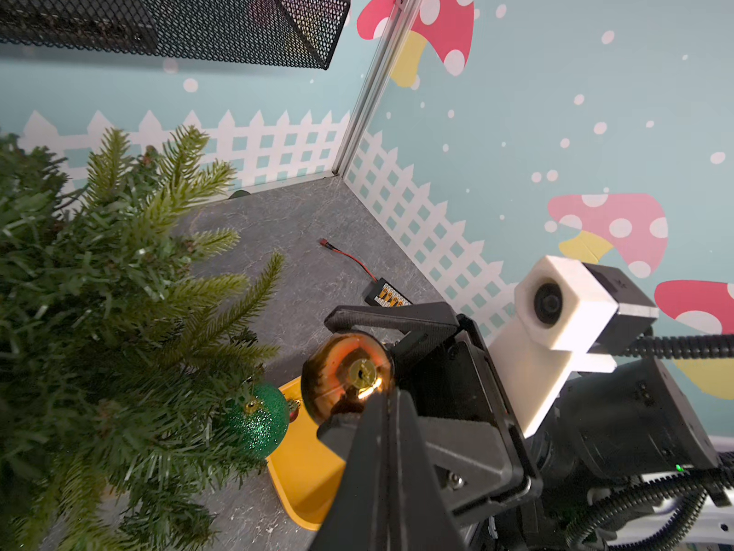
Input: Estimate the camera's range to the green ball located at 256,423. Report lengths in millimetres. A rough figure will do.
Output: about 237 millimetres
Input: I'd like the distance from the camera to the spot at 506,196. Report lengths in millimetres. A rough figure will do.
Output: about 622 millimetres
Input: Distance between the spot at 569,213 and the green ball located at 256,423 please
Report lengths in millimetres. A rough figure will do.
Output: about 599 millimetres
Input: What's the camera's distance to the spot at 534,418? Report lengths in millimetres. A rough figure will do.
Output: about 153 millimetres
